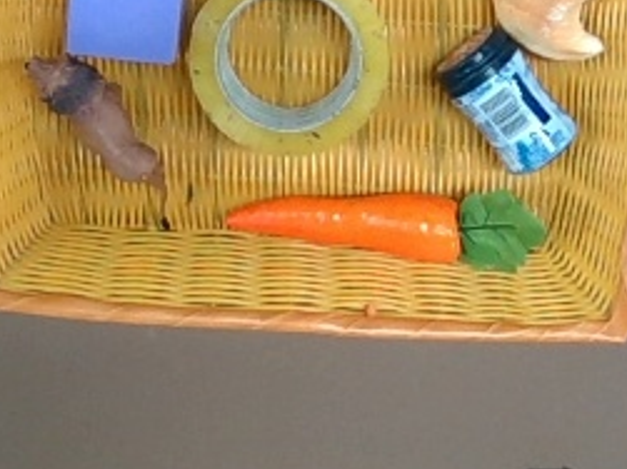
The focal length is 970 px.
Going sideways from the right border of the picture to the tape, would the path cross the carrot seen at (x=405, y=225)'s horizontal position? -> Yes
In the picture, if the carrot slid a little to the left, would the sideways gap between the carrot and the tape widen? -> No
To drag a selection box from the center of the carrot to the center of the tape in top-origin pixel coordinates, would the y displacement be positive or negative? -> Negative
